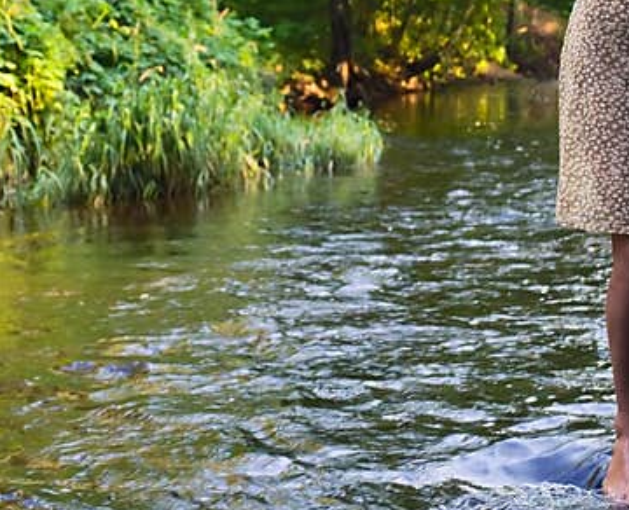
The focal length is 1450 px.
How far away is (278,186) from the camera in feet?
39.1

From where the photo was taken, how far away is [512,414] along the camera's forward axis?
14.8ft

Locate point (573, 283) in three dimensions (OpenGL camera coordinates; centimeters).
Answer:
(126, -14, -701)

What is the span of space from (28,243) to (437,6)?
21938mm

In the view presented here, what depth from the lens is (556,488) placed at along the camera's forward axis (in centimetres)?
374

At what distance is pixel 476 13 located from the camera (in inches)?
1208

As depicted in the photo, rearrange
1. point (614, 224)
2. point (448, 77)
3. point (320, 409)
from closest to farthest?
point (614, 224), point (320, 409), point (448, 77)

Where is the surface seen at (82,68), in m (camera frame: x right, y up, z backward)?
(-1.88, 1.52, -11.89)

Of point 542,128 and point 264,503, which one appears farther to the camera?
point 542,128

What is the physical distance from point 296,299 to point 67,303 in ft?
3.31

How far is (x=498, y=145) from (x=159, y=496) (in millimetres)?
12180

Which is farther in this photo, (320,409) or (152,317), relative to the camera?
(152,317)

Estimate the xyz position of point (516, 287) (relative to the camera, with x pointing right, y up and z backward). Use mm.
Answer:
(968, -156, -6922)

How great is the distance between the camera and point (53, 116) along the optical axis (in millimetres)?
10660

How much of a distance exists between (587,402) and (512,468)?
0.81m

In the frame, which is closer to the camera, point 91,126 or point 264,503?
point 264,503

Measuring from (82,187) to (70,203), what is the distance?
142mm

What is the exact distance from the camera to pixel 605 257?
7.78 meters

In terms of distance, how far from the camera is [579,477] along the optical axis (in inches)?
151

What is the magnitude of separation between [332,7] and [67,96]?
13475mm

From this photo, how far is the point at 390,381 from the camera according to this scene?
5.00 m

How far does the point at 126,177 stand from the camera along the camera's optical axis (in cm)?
1070

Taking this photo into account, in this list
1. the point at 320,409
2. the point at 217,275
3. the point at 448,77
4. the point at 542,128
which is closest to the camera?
the point at 320,409
